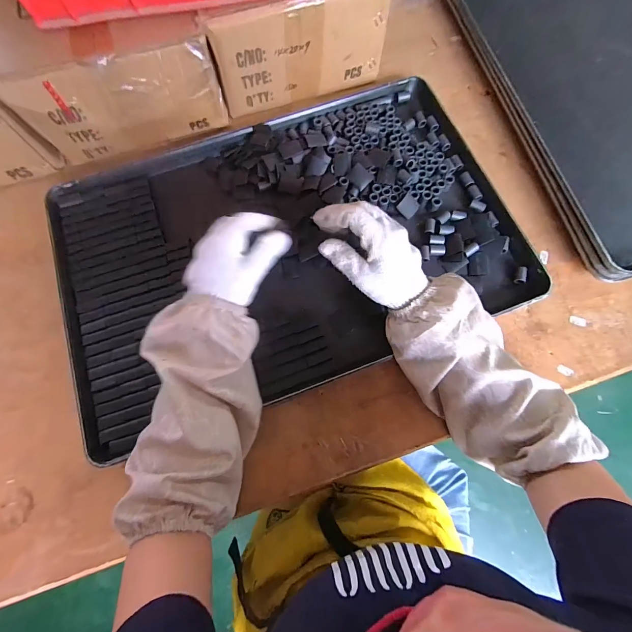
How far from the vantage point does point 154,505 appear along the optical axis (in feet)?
0.958

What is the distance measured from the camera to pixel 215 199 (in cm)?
45.9

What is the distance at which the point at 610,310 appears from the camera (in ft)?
1.372

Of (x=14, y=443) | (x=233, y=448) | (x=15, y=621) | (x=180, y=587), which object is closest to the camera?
(x=180, y=587)

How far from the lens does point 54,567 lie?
347mm

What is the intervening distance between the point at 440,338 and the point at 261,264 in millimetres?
201

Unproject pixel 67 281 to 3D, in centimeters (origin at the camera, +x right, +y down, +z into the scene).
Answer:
(-32.4, -4.6, 41.4)

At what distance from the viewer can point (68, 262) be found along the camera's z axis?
1.382 ft

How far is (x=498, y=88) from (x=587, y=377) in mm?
445

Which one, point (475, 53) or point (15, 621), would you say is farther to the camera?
point (15, 621)

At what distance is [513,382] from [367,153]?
354mm

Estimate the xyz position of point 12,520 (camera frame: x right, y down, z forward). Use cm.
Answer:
(-34.1, 22.9, 35.6)

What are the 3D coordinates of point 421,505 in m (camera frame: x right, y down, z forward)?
(0.137, 0.247, 0.414)

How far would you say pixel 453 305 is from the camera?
31.3cm

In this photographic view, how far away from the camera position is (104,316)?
408 mm

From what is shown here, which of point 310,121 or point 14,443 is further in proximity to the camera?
point 310,121

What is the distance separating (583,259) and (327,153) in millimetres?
380

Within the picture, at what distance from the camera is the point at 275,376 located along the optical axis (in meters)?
0.388

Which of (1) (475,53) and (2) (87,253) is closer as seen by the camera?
(2) (87,253)

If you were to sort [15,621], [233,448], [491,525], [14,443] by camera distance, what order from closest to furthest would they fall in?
[233,448], [14,443], [491,525], [15,621]

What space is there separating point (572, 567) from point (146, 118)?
0.683 metres

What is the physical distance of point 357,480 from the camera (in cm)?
44.3

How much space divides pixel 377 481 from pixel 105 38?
25.85 inches
